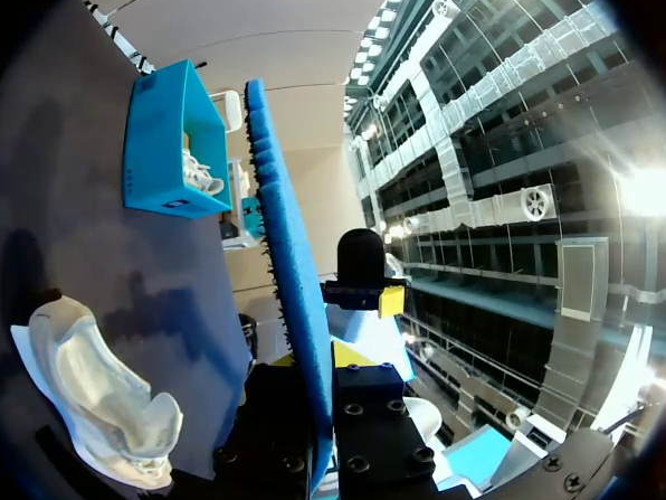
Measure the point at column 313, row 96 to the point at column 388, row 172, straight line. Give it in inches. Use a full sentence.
Between the point at column 313, row 96 and the point at column 388, row 172, the distance is 201.0 in.

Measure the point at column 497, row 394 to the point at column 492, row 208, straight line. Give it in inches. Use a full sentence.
Between the point at column 497, row 394 and the point at column 492, row 208, the distance is 176.9 in.

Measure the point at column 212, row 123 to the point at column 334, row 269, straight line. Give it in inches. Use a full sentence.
Between the point at column 212, row 123 and the point at column 334, row 269, the distance is 79.1 in.

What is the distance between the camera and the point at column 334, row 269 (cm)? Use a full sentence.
From the lens, the point at column 334, row 269 is about 248.1 cm away.

